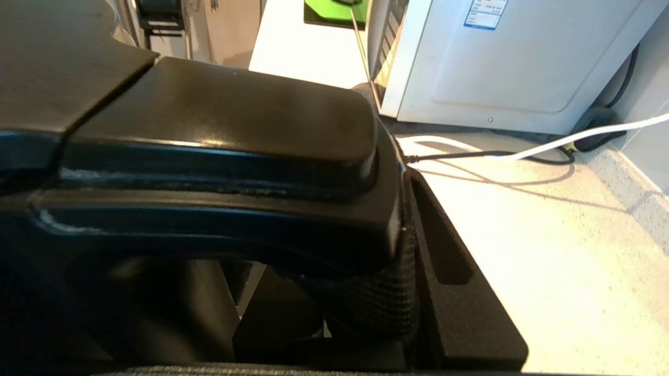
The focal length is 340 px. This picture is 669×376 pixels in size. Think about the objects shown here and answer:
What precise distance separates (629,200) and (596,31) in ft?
0.816

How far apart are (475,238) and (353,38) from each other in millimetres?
552

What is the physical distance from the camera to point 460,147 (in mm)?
541

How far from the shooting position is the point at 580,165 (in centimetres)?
56.0

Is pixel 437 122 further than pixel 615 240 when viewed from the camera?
Yes

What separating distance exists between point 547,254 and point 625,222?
0.544ft

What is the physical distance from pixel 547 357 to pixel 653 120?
0.316 meters

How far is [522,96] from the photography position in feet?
1.715

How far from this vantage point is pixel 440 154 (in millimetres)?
485

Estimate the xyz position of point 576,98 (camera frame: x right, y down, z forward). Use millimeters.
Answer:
(381, -146, 528)

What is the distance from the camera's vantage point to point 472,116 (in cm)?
54.8

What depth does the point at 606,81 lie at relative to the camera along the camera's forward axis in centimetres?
50.8

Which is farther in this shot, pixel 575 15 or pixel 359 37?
pixel 359 37

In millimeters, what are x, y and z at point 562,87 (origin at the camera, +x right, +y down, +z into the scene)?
(349, -158, 514)

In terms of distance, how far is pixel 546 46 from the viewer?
0.464 meters

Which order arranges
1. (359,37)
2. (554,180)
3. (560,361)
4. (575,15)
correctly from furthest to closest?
1. (359,37)
2. (554,180)
3. (575,15)
4. (560,361)

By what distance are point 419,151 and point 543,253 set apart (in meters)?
0.215

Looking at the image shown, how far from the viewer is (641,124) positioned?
407mm

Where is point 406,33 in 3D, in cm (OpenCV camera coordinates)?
(9.5, -20.9, 44.5)

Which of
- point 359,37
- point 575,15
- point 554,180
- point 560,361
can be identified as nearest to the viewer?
point 560,361

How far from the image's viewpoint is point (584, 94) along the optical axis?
523 mm

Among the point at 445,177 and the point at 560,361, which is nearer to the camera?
the point at 560,361

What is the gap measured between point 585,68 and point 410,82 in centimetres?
25.9
